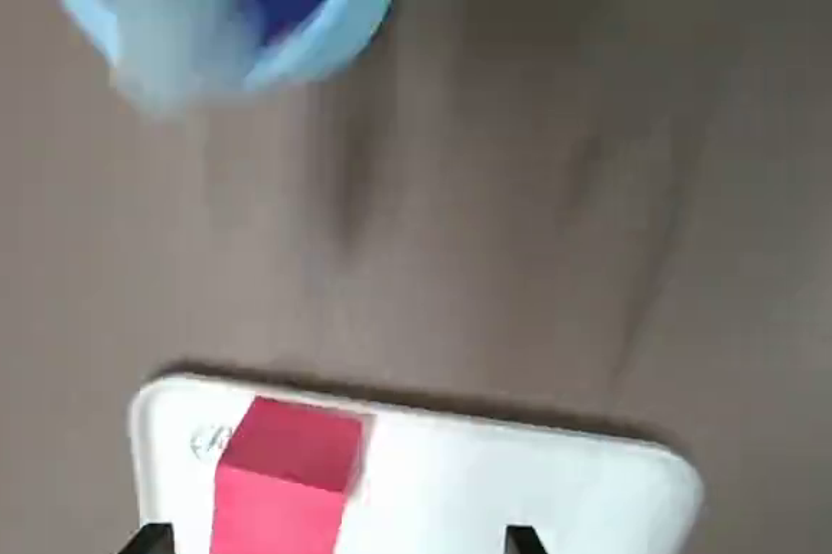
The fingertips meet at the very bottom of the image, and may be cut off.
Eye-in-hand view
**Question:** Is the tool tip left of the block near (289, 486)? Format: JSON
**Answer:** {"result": false}

